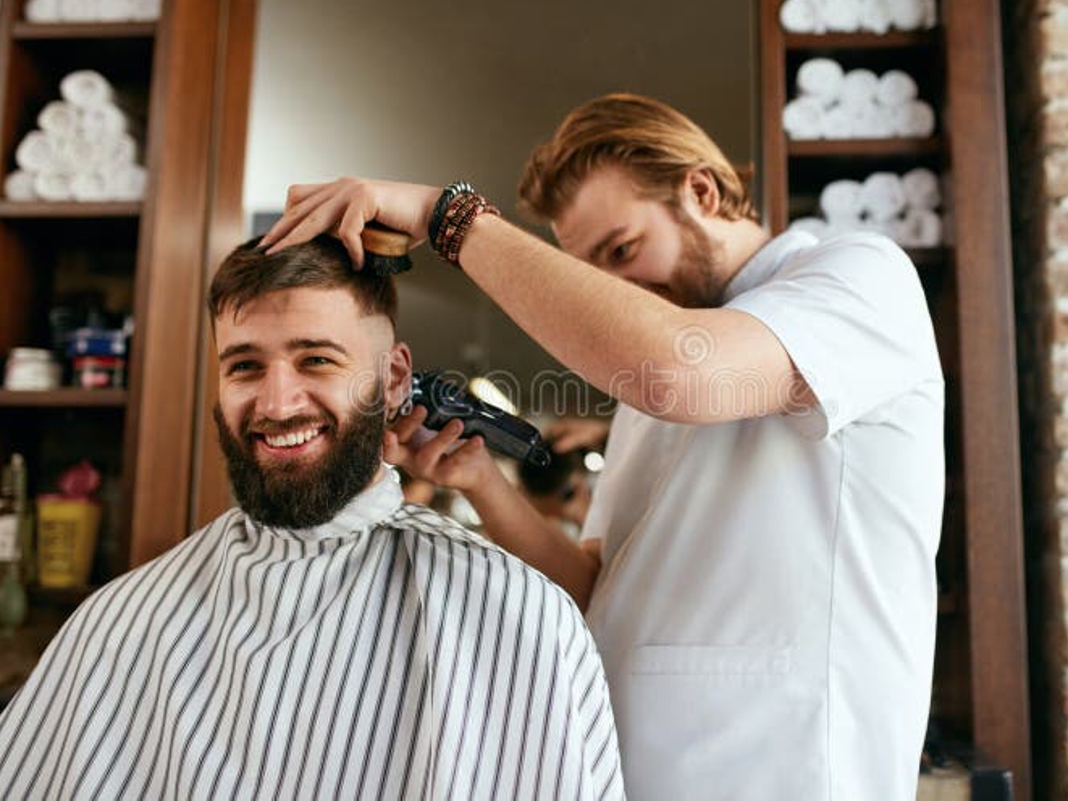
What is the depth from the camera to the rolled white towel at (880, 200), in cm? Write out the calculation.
Opposite edges: (883, 172), (883, 222)
Actual span parallel to the image plane ≈ 11.5 cm
Span in the image = 222 − 172 = 50 px
Focal length ≈ 1020 px
Depth = focal length × actual span / span in the image = 1020 × 11.5 / 50 = 234.6 cm
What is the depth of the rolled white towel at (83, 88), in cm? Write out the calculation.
Opposite edges: (59, 88), (113, 88)
Actual span parallel to the image plane ≈ 13.4 cm
Span in the image = 113 − 59 = 54 px
Depth = focal length × actual span / span in the image = 1020 × 13.4 / 54 = 253.1 cm
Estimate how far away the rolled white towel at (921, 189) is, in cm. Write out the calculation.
Opposite edges: (921, 167), (921, 210)
Actual span parallel to the image plane ≈ 9.7 cm
Span in the image = 210 − 167 = 43 px
Depth = focal length × actual span / span in the image = 1020 × 9.7 / 43 = 230.1 cm
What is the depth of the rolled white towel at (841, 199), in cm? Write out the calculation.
Opposite edges: (841, 179), (841, 221)
Actual span parallel to the image plane ≈ 9.7 cm
Span in the image = 221 − 179 = 42 px
Depth = focal length × actual span / span in the image = 1020 × 9.7 / 42 = 235.6 cm
